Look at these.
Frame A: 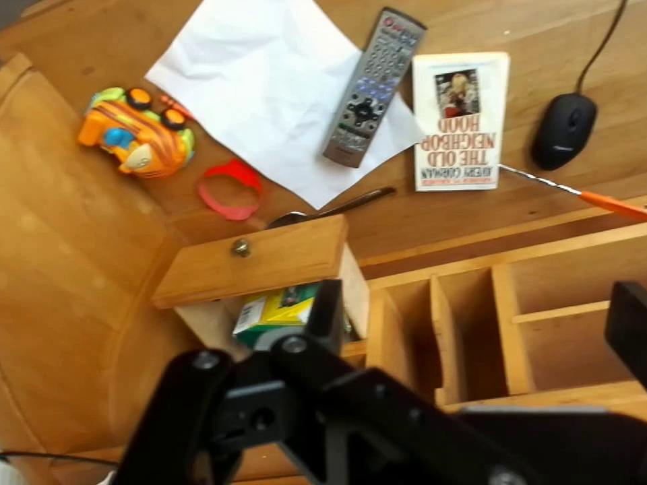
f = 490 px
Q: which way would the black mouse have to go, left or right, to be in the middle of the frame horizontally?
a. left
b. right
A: a.
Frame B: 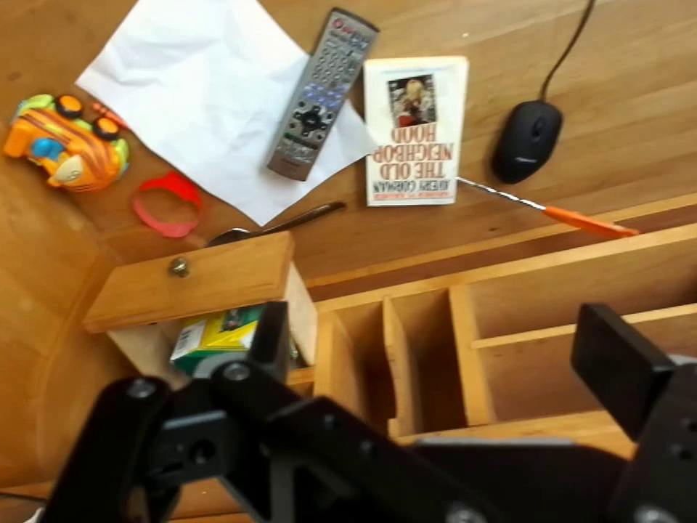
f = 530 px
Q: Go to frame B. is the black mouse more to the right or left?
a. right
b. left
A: a.
